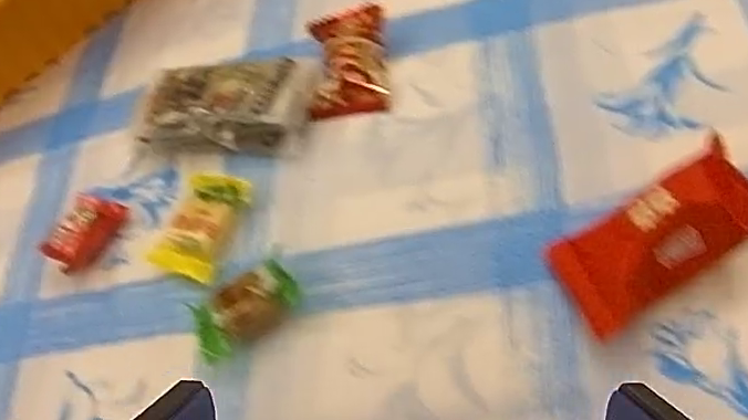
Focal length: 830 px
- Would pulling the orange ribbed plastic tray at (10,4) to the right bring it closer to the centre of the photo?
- yes
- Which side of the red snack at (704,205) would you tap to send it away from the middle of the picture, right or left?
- left
